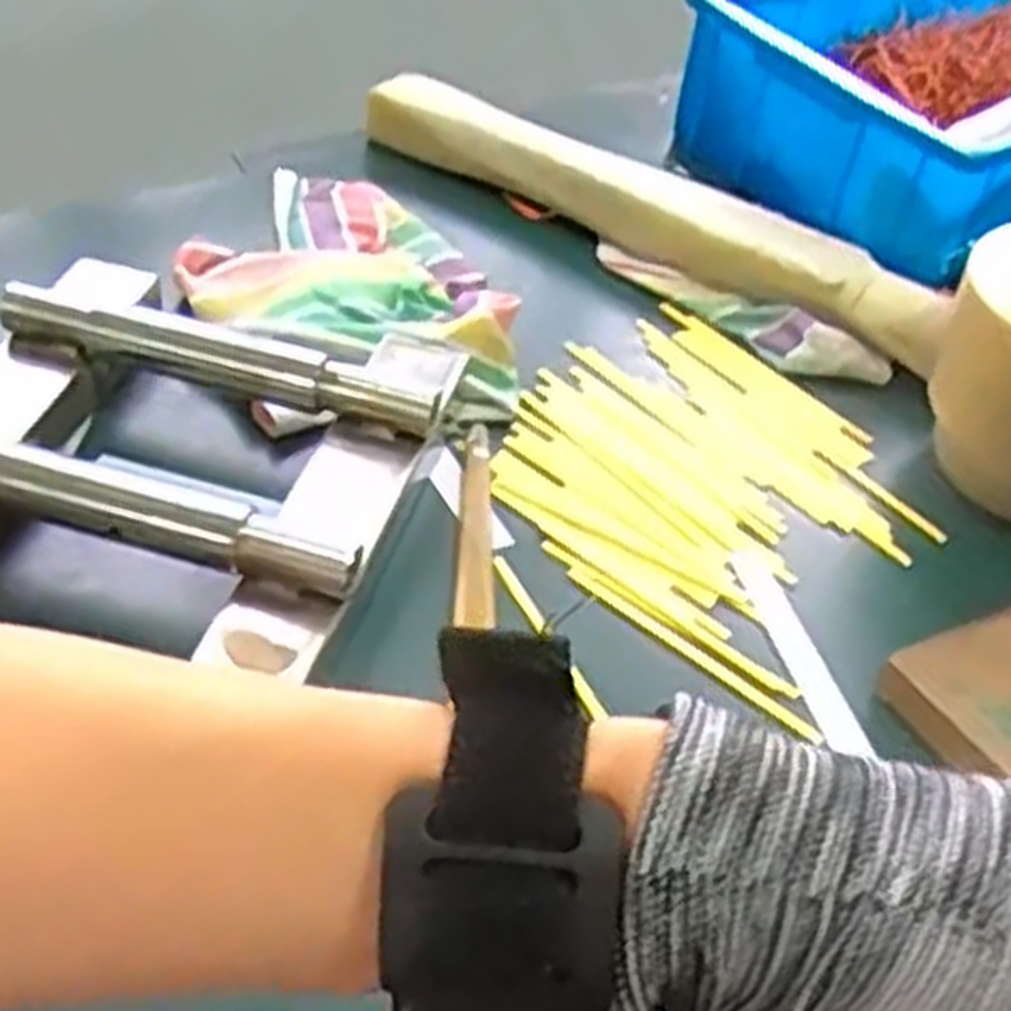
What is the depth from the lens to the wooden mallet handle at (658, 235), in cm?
65.1
